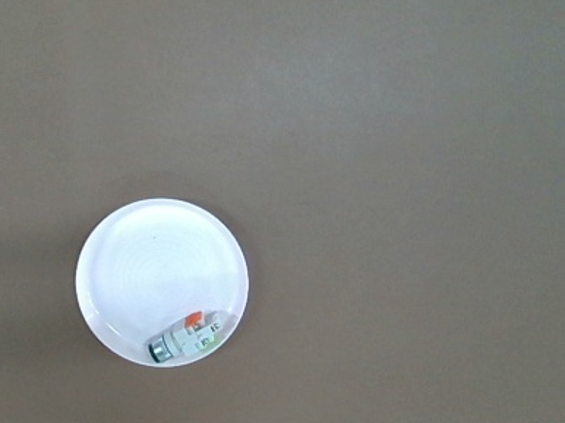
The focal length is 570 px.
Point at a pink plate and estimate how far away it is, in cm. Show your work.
Pixel: (163, 280)
Endpoints: (75, 283), (248, 283)
Apparent size = 248 - 75 = 173 px
True size ≈ 18.6 cm
Depth = focal length × true size / apparent size = 570 × 18.6 / 173 = 61.3 cm
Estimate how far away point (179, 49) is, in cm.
58.5
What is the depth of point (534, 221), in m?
0.608
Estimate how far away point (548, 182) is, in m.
0.601
